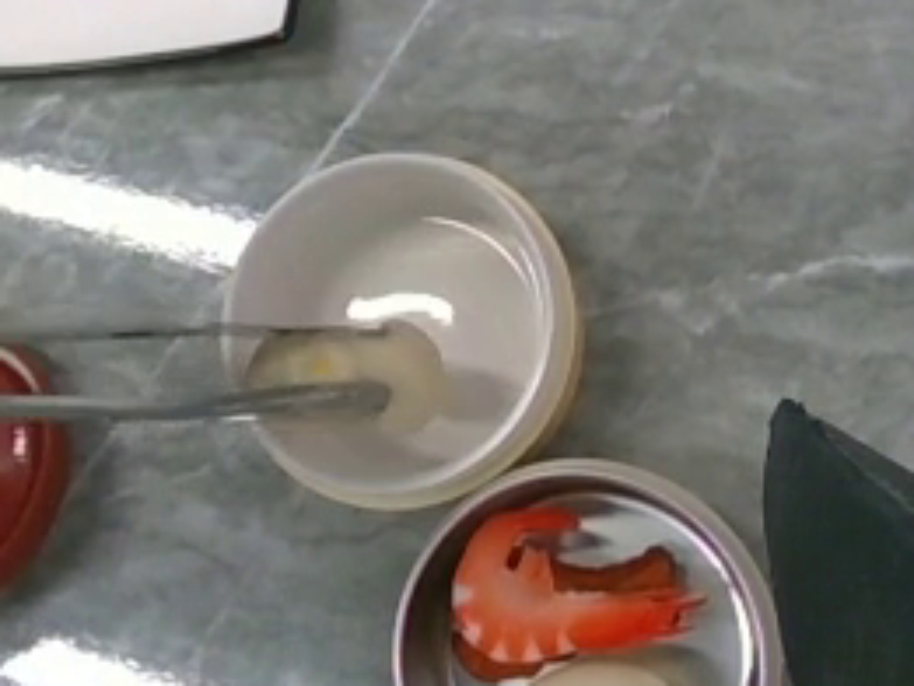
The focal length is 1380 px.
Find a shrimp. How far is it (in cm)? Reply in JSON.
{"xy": [530, 607], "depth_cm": 41.7}
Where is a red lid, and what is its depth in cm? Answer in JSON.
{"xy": [22, 460], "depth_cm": 49.5}
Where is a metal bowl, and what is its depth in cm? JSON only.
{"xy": [723, 663], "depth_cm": 42.9}
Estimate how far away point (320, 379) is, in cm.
44.7
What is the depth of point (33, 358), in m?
0.527
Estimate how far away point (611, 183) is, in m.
0.484
